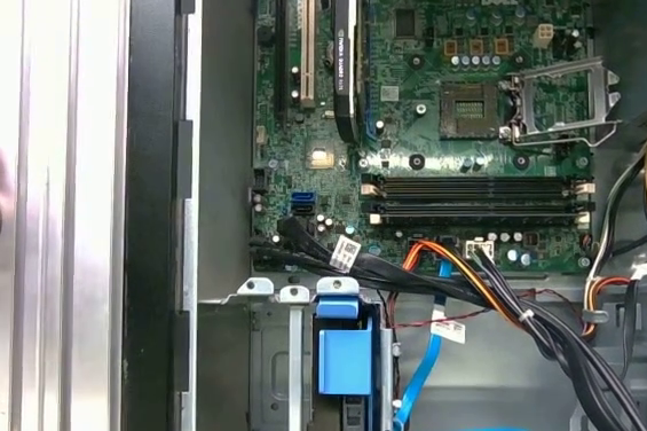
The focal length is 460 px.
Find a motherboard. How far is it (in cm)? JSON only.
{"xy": [387, 106], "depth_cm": 33.2}
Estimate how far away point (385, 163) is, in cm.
32.9
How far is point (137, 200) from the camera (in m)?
0.175
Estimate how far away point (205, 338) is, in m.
0.251
